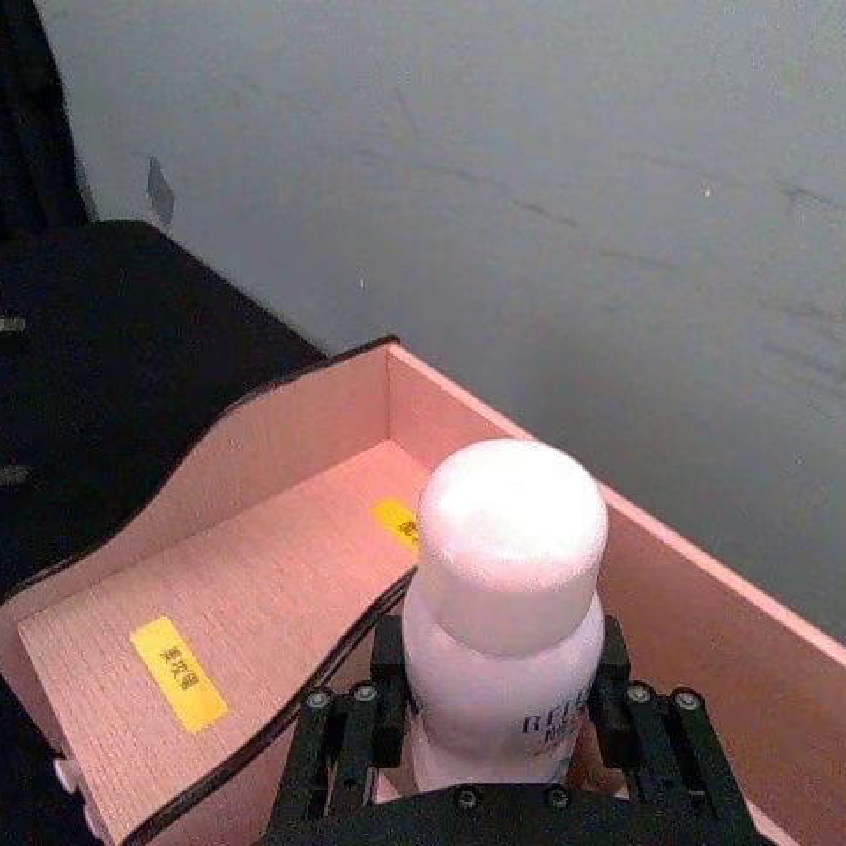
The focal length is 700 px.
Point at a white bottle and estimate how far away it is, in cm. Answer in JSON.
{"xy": [501, 615], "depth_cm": 11.8}
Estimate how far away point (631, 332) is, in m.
0.328
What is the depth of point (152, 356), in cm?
54.2
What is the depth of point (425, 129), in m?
0.374
